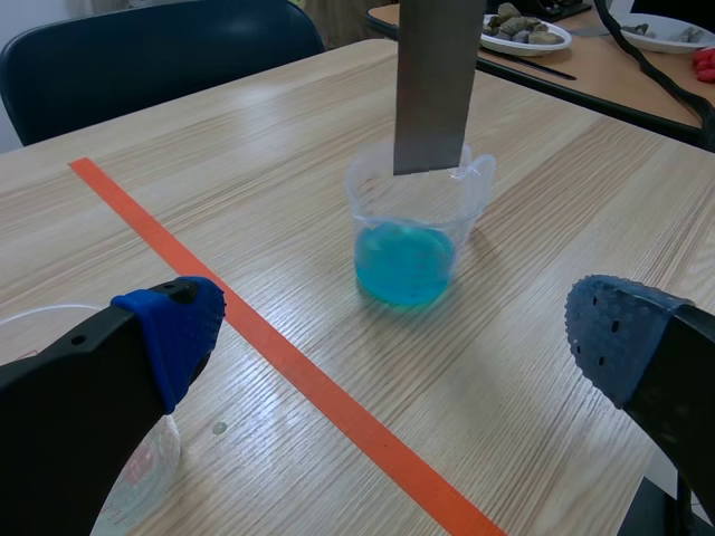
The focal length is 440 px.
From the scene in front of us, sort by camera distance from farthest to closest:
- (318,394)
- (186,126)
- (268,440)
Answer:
(186,126) > (318,394) > (268,440)

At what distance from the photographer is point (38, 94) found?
485 mm

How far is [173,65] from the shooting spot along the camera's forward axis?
1.855 ft

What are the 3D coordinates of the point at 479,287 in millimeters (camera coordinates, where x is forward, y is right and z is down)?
(342, 93, 9)

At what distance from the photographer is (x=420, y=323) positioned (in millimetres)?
316

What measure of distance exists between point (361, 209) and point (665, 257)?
0.27 meters

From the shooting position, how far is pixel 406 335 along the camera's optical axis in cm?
30.8

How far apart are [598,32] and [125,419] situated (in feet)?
3.22

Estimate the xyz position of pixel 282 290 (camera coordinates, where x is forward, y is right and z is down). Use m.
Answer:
(0.333, -0.060, 0.011)

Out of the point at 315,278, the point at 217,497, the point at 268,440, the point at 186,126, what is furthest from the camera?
the point at 186,126

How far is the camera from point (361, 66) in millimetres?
645

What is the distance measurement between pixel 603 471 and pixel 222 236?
0.32 m

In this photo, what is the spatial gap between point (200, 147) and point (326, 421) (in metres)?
0.34

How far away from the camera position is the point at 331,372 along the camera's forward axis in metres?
0.28

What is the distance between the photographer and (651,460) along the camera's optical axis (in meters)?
0.25

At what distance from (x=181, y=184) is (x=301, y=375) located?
24.7 centimetres

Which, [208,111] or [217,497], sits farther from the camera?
[208,111]

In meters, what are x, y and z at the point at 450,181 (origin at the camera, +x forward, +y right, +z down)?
(0.323, 0.066, -0.070)

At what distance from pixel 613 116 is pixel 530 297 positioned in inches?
15.79

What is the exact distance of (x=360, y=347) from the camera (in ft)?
0.98

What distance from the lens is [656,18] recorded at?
2.711ft

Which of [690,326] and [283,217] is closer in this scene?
[690,326]

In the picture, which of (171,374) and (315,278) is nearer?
(171,374)
